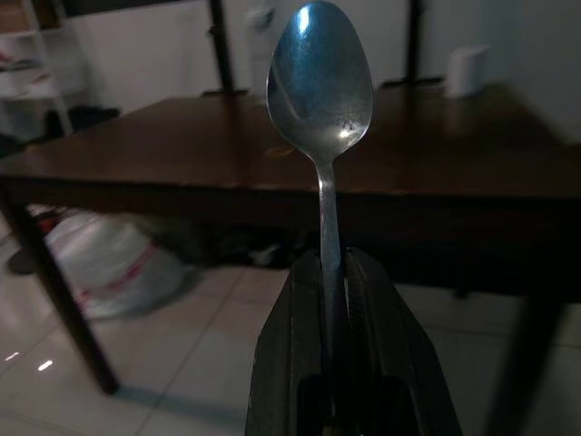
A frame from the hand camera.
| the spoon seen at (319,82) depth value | 13.1 cm |
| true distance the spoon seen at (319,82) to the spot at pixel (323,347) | 9.4 cm |
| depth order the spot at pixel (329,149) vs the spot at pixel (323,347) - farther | The spot at pixel (329,149) |
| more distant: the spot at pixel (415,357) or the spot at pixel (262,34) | The spot at pixel (262,34) |
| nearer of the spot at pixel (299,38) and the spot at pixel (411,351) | The spot at pixel (411,351) |
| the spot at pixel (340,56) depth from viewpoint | 13.1 cm |
